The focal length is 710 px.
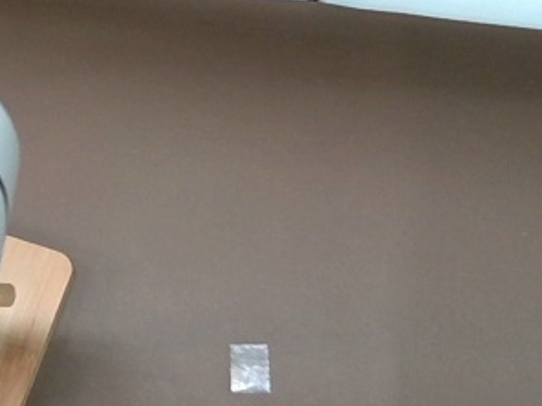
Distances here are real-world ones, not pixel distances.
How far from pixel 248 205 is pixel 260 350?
0.10 m

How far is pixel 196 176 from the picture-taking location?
19.26 inches

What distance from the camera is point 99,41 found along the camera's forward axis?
20.35 inches

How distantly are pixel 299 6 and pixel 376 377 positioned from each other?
0.28 m

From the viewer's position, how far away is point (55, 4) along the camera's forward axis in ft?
1.72

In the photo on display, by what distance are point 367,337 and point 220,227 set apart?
0.385 ft

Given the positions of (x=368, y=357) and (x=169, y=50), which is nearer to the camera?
(x=368, y=357)

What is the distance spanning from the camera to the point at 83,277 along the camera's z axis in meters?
0.45

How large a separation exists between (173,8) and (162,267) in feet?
0.68

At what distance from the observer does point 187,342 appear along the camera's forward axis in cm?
44.8

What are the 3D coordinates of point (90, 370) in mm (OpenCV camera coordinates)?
(-112, 104, 431)

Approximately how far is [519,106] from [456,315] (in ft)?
0.56

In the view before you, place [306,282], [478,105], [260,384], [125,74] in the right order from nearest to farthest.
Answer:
[260,384]
[306,282]
[125,74]
[478,105]

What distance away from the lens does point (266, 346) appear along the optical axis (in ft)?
1.49

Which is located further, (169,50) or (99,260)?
(169,50)

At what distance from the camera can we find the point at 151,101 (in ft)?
1.66

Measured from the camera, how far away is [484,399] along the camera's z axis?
1.530 ft

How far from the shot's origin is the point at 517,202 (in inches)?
20.49

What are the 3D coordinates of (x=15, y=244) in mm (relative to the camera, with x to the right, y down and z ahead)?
(-163, 27, 437)

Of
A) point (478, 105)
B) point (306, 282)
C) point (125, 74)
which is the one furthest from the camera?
point (478, 105)

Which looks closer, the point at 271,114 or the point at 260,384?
the point at 260,384

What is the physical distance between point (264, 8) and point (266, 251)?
0.20 meters

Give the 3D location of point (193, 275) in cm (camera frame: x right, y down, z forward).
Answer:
(-5.2, 4.7, 46.4)
